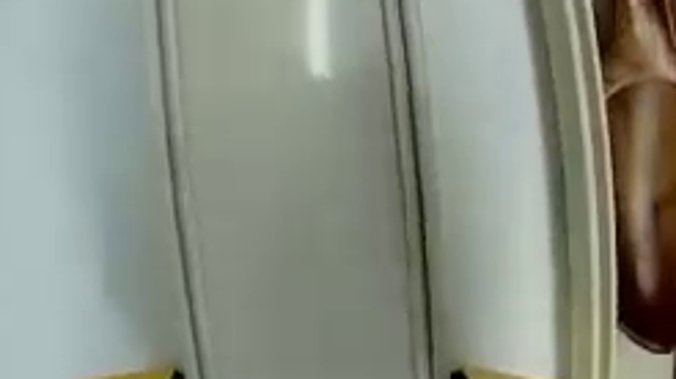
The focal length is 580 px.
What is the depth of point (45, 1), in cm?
12.1
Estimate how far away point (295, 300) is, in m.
0.120
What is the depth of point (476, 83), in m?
0.120
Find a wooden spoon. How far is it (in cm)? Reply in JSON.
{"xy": [674, 177], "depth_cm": 10.4}
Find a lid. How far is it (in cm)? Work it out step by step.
Location: (284, 53)
Endpoints: (162, 89), (408, 64)
Apparent size = sqrt((408 - 162)^2 + (89 - 64)^2) = 247 px
Actual size: about 5.2 cm
Depth = focal length * actual size / apparent size = 580 * 5.2 / 247 = 12.2 cm
